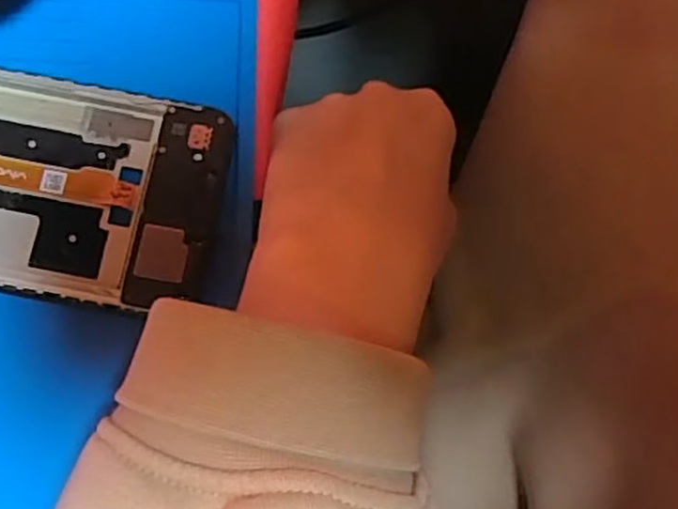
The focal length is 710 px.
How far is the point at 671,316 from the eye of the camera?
1.057 ft

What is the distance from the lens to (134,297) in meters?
0.199

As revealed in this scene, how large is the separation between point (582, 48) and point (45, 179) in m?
0.221

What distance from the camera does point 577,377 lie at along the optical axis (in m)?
0.354

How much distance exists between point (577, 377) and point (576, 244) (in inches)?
2.48

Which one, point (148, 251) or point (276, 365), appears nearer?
point (276, 365)

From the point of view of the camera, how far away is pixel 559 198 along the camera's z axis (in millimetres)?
347

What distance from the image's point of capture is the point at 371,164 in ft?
0.748

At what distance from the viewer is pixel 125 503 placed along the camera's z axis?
0.472 feet

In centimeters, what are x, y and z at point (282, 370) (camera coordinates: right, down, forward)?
(-1.3, 2.6, 15.4)

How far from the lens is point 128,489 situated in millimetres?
146

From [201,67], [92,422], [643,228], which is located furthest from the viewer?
[643,228]

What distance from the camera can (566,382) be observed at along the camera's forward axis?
357mm

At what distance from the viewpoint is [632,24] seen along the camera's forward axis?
0.995ft

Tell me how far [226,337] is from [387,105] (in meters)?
0.129

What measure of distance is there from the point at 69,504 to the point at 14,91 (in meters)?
0.137

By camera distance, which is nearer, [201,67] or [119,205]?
[119,205]

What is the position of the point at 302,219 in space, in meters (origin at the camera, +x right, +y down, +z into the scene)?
(-0.011, -0.009, 0.200)

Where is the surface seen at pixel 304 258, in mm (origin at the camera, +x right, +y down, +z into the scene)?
(-10, 2, 189)

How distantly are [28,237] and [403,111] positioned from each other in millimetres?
130

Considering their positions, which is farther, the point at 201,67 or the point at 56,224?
the point at 201,67

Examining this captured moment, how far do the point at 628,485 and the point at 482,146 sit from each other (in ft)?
0.543

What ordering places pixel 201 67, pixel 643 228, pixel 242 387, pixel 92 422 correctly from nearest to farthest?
pixel 242 387 → pixel 92 422 → pixel 201 67 → pixel 643 228
